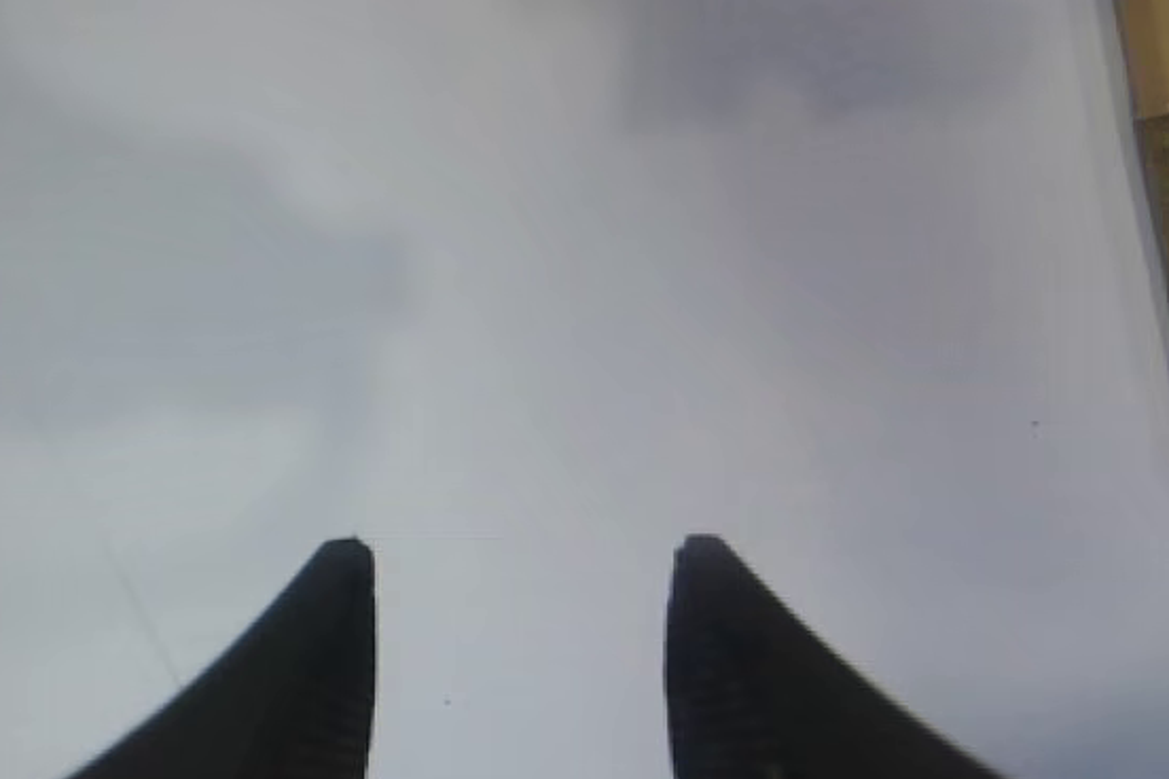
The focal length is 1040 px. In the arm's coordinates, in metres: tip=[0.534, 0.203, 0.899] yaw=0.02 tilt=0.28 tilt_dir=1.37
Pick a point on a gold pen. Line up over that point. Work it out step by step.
Gold pen: at (1159, 94)
Where the gripper would land: (479, 418)
Offset right in the image ≈ 0.158 m
Offset up in the image ≈ 0.078 m
Image right, in the arm's axes = (cos(yaw), sin(yaw)) = (cos(0.02), sin(0.02)) = (1.000, 0.020)
Image up, in the arm's axes = (-sin(yaw), cos(yaw)) = (-0.020, 1.000)
Move = offset right * image right + offset up * image up = 0.158 * (1.000, 0.020) + 0.078 * (-0.020, 1.000) = (0.156, 0.081) m
New position = tip + move = (0.534, 0.203) + (0.156, 0.081) = (0.690, 0.284) m
Length of the move = sqrt(0.156^2 + 0.081^2) = 0.176 m
Lined up before the move (within 0.02 m)? 0.176 >= 0.02, so no
